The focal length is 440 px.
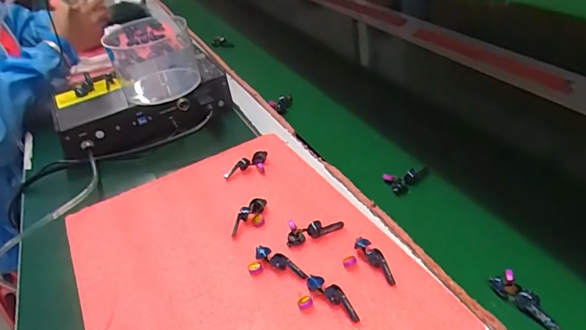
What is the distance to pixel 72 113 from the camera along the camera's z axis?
0.601m

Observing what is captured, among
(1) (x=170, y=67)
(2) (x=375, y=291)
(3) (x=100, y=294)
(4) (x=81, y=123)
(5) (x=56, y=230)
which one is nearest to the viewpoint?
(2) (x=375, y=291)

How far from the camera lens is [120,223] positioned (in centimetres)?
47.0

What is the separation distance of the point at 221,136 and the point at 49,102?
0.280 metres

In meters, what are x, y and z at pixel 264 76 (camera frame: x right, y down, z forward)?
(-0.069, -0.213, 1.054)

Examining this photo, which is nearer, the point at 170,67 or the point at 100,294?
the point at 100,294

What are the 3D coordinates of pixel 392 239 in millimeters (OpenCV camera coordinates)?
(91, 68, 400)

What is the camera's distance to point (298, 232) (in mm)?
407

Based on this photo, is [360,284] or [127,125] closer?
[360,284]

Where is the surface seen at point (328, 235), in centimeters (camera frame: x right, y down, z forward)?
(3.3, 6.5, 40.5)

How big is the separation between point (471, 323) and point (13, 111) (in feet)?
2.272

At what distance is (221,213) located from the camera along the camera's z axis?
1.485ft

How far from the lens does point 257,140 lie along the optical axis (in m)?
0.555

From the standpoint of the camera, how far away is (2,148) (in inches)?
26.18

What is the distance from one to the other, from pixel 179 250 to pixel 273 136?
0.209 metres

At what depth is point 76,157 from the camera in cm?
58.5

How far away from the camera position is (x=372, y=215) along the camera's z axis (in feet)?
1.413

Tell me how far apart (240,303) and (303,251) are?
0.235ft

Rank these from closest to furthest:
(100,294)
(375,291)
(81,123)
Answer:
(375,291) < (100,294) < (81,123)

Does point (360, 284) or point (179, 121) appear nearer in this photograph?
point (360, 284)

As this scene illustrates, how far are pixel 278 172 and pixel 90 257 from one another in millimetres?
213

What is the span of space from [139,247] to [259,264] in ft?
0.435

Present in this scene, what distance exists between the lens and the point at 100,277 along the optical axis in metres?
0.410
